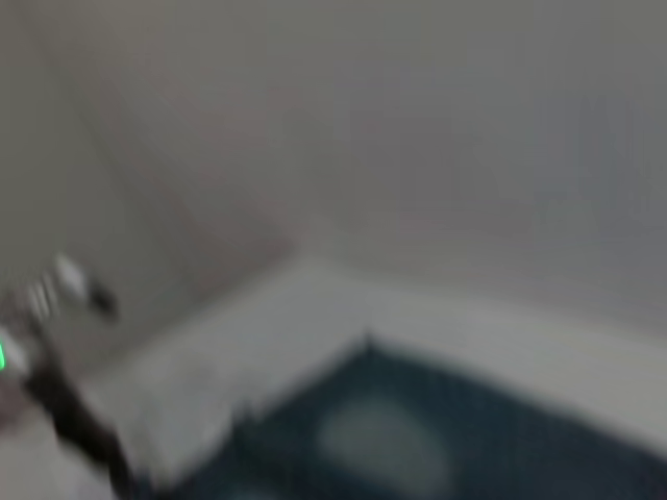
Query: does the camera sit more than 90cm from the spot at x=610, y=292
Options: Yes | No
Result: No
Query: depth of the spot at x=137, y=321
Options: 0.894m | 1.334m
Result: 1.334m
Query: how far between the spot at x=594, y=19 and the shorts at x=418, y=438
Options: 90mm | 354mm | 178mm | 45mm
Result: 354mm
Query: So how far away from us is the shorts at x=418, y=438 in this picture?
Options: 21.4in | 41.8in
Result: 21.4in
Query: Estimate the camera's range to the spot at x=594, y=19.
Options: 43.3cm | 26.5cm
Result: 43.3cm
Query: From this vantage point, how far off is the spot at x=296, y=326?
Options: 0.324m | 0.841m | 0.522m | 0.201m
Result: 0.841m
